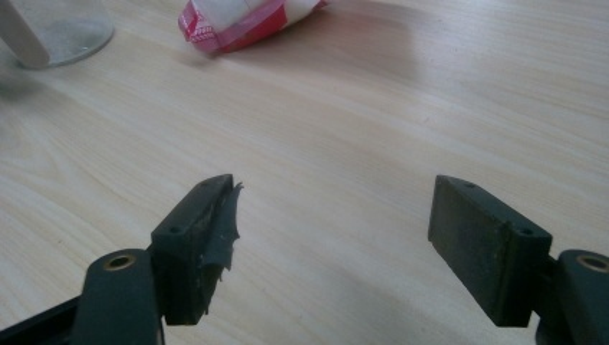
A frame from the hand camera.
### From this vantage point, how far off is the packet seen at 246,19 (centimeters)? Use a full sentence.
From where the picture was taken, the packet seen at 246,19 is about 22.2 centimeters away.

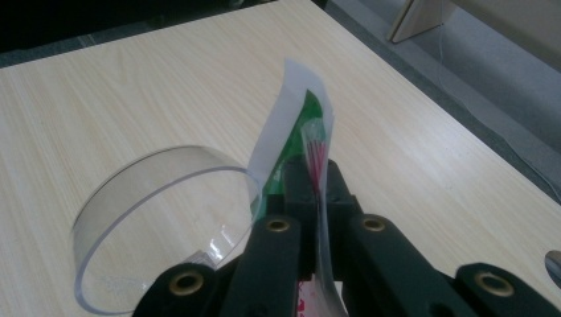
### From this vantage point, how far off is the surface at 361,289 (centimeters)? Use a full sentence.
From where the picture was taken, the surface at 361,289 is about 6.1 centimeters away.

